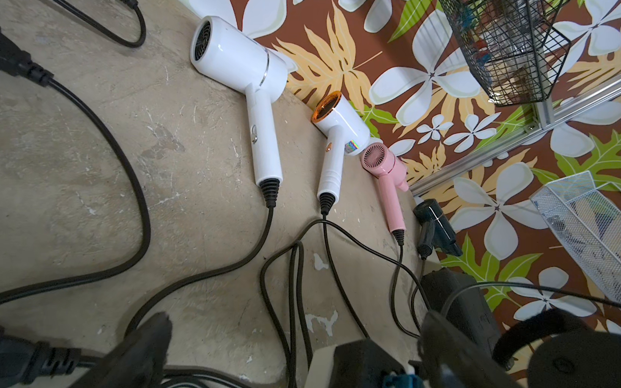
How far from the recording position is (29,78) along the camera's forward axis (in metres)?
0.170

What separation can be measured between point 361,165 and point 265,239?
40.1 cm

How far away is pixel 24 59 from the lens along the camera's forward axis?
16.4 centimetres

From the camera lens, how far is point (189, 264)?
0.679 feet

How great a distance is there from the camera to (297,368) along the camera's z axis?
0.798 feet

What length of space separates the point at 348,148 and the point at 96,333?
0.457 m

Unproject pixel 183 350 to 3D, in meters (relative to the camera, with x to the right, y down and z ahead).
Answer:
(-0.089, 0.102, 0.179)

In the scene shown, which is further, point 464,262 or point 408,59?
point 464,262

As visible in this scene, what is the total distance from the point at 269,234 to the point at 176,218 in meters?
0.104

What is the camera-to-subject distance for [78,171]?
0.174 m

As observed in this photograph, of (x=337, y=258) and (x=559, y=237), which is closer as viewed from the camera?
(x=337, y=258)

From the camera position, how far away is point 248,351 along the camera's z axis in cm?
21.4

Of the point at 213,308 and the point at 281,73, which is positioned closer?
the point at 213,308

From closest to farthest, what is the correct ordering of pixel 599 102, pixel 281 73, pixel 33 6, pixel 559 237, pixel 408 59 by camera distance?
pixel 33 6 < pixel 281 73 < pixel 408 59 < pixel 559 237 < pixel 599 102

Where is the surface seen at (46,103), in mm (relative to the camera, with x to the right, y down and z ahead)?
(-194, -62, 175)

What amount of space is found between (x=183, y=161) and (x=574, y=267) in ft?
2.759

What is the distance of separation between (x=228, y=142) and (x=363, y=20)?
34.7 centimetres

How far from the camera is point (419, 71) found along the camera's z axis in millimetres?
564

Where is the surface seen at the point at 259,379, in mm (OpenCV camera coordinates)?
(-42, 141, 212)

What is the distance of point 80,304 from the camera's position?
0.485 feet

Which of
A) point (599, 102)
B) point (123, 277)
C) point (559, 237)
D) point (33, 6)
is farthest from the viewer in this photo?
point (599, 102)

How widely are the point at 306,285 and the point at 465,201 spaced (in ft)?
2.361

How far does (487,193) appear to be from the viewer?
31.09 inches
